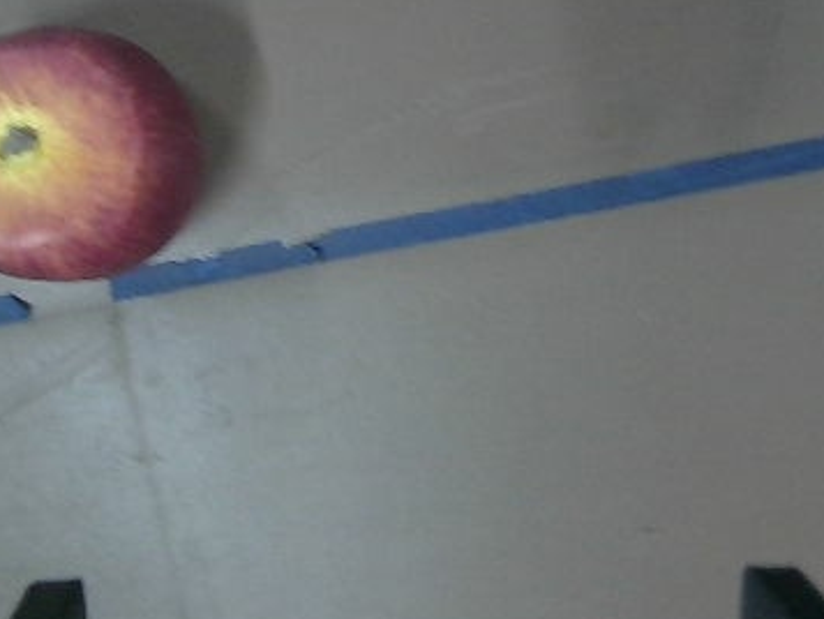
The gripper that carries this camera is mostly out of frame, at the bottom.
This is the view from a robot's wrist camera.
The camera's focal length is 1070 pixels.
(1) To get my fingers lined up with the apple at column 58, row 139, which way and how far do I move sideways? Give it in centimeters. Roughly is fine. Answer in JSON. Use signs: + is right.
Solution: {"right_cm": -8}
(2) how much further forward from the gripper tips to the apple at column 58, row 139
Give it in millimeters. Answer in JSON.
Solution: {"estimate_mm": 136}
